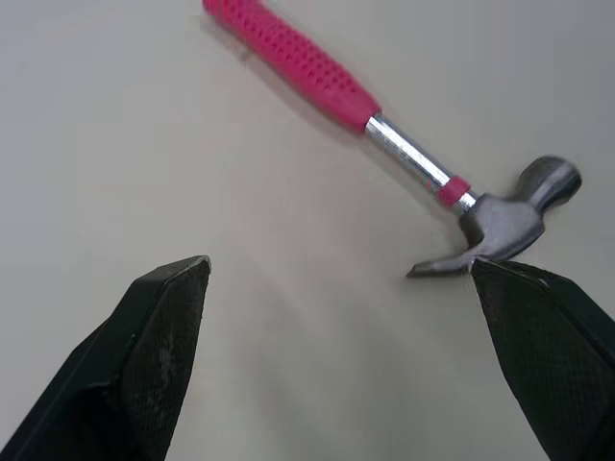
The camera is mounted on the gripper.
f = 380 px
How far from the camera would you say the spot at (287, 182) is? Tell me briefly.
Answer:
Along the camera's viewing axis, the spot at (287, 182) is 0.165 m out.
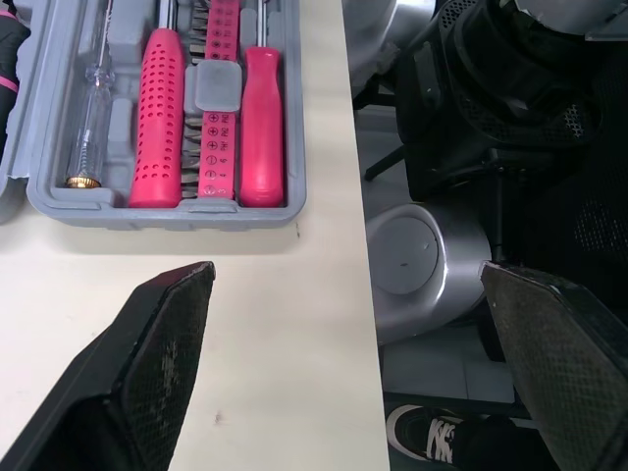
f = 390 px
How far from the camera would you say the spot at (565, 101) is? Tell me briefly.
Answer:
Along the camera's viewing axis, the spot at (565, 101) is 0.237 m out.
